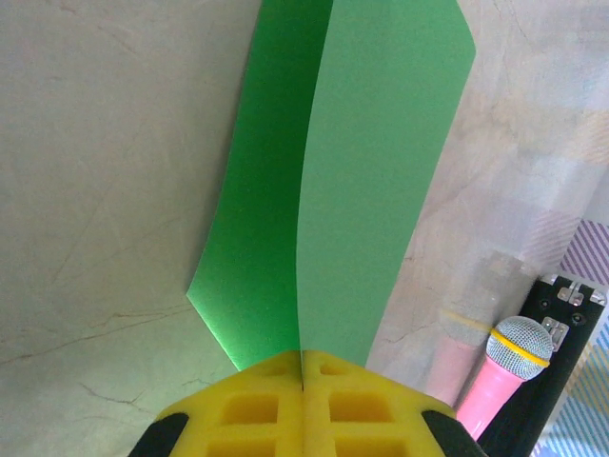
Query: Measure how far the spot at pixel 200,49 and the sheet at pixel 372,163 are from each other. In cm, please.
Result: ~7.2 cm
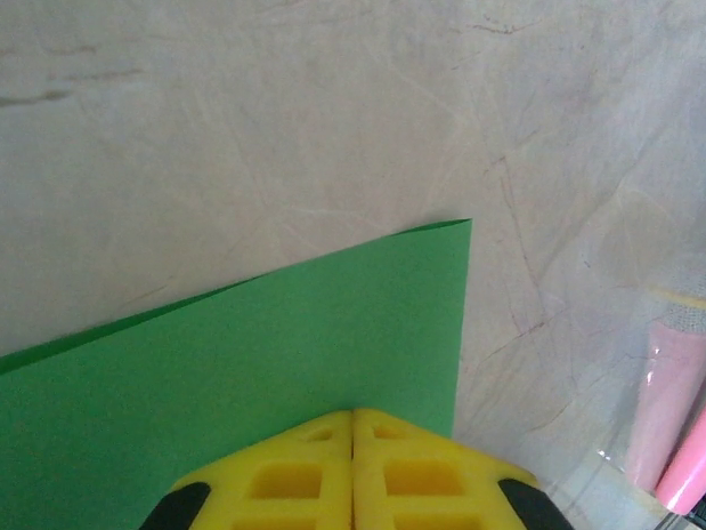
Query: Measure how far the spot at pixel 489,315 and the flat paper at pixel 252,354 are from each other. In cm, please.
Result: ~6.4 cm
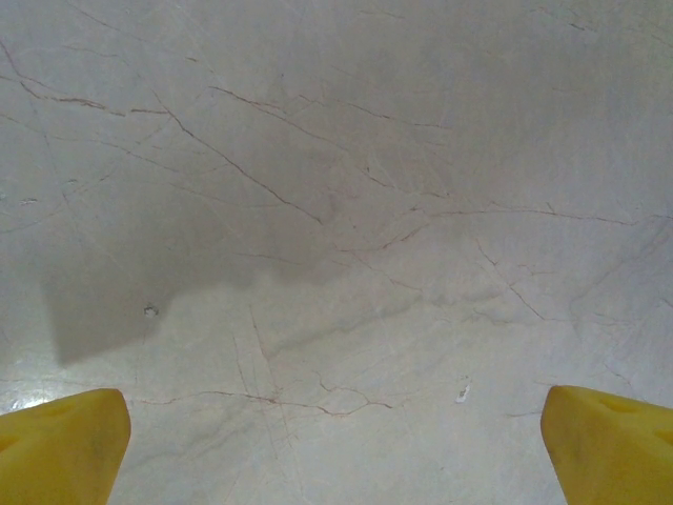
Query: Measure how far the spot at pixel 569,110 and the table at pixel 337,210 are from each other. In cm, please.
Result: ~12.0 cm
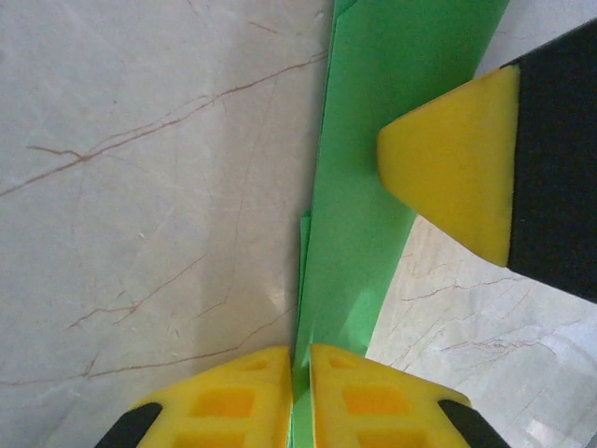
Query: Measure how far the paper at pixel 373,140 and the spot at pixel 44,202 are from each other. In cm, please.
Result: ~7.4 cm
